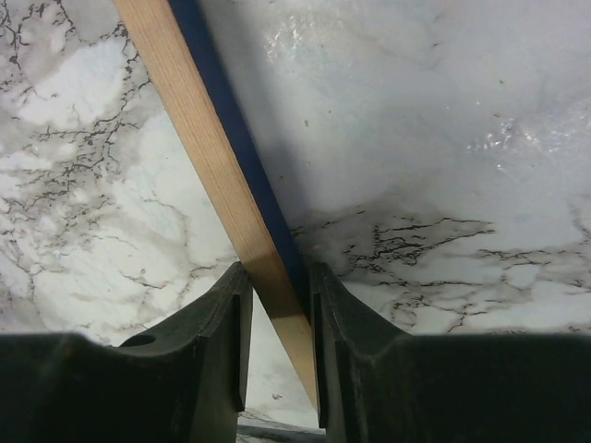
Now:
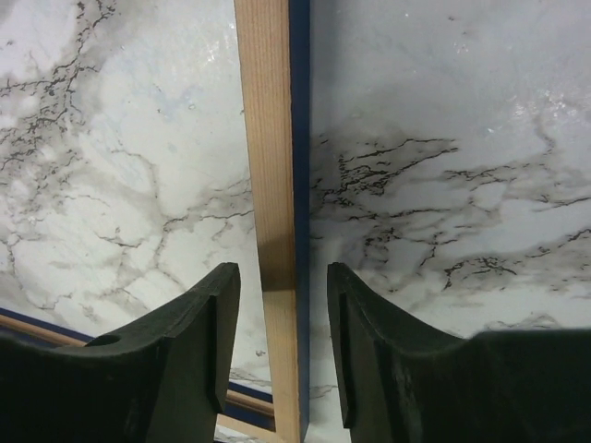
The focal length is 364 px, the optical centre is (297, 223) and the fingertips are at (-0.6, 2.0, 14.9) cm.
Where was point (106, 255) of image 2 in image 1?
[129, 292]
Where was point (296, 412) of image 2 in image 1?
out of view
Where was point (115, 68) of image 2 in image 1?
[157, 127]
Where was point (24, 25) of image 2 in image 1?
[70, 81]
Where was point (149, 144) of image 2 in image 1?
[182, 197]
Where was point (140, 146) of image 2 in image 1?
[174, 198]
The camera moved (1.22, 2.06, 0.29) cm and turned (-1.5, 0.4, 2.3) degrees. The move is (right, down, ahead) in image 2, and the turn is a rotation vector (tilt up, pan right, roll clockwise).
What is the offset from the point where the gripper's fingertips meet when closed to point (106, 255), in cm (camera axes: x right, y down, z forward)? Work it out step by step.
Match in image 1: (129, 292)
Lens distortion: small
Corrected for the turn = (129, 292) rotated by (1.5, -0.4, -2.3) degrees = (129, 289)
Parallax in y = 289 − 255 = 34 px
Pixels from centre = 289 − 223 = 66 px
Depth = (focal length × move down − pixels from centre × move ahead) / parallax = (364 × 2.06 − 66 × 0.29) / 34 = (749.84 − 19.14) / 34 = 730.7 / 34 = 21.5 cm
Right of the camera = (x − centre x) × depth / focal length = (106 − 297) × 21.5 / 364 = -11.3 cm
Down from the camera = (y − centre y) × depth / focal length = (255 − 223) × 21.5 / 364 = 1.9 cm
Offset = (right, down, depth) − fingertips = (-11.3, 1.9, 21.5) − (-0.6, 2.0, 14.9) = (-10.7, -0.1, 6.6) cm
If I closed now, would that point be between the fingertips? no
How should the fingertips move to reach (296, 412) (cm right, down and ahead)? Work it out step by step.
Match in image 1: out of view, so can't triangulate
Depth ≈ 19.5 cm
Right of the camera = (x − centre x) × depth / focal length = (296 − 297) × 19.5 / 364 = -0.1 cm
Down from the camera = (y − centre y) × depth / focal length = (412 − 223) × 19.5 / 364 = 10.1 cm
Offset = (right, down, depth) − fingertips = (-0.1, 10.1, 19.5) − (-0.6, 2.0, 14.9) = (0.5, 8.1, 4.6) cm
If I closed now, would that point be between the fingertips? no
